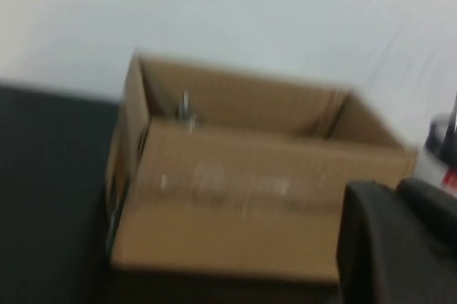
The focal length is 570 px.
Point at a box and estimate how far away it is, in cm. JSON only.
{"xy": [235, 194], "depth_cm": 36.3}
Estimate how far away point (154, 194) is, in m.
0.356
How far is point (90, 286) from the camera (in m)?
0.372
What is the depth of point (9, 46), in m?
0.578
